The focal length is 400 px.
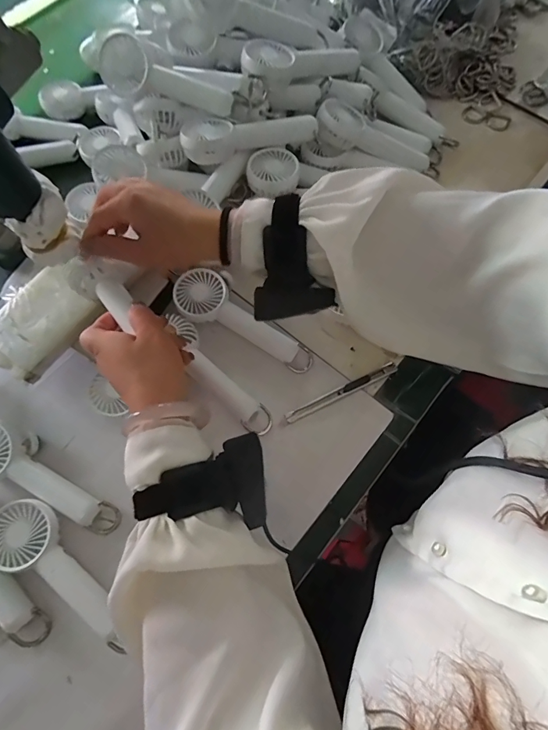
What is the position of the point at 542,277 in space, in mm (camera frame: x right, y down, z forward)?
(174, -57, 262)

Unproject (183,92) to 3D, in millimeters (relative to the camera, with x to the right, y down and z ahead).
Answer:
(-98, -295, 438)

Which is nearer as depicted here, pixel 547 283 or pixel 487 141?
pixel 547 283

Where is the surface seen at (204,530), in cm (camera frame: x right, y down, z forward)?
(-4.8, 11.5, 28.0)

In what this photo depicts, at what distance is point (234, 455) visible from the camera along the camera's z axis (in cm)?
33.0

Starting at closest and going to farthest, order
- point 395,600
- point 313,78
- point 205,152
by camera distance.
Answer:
point 395,600 < point 205,152 < point 313,78

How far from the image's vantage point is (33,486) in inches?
14.79

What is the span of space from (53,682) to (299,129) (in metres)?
0.58

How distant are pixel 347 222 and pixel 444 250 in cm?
7.4

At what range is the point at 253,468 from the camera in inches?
13.19

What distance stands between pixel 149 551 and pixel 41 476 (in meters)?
0.18

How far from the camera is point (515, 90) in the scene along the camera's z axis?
1.832 feet

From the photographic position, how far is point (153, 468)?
292mm

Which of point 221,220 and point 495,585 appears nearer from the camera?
point 495,585

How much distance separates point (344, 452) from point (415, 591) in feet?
0.53

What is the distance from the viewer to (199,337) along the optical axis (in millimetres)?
434

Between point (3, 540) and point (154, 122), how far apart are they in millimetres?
442

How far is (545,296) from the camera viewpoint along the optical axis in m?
0.26

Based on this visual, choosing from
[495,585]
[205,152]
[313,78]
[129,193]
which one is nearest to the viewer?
[495,585]

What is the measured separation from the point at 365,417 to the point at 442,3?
508mm

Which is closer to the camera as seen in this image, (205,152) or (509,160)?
(205,152)

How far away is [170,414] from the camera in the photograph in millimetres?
311

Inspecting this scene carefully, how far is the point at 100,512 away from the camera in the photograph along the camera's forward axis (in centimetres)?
38.0
